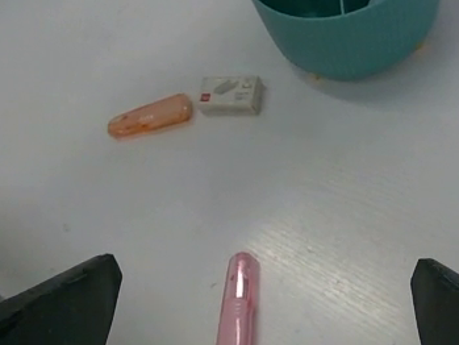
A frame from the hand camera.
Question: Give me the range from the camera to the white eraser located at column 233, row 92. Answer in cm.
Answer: Somewhere near 45.0 centimeters.

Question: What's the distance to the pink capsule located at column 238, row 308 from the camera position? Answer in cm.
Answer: Its depth is about 38.3 centimeters.

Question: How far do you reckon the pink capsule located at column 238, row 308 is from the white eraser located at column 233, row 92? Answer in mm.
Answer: roughly 187 millimeters

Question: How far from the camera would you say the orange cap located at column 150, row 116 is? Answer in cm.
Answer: About 47.3 centimeters from the camera.

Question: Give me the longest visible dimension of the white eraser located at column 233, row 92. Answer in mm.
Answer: Estimated 56 millimeters.

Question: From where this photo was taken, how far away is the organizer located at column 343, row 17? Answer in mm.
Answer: Depth: 345 millimeters.

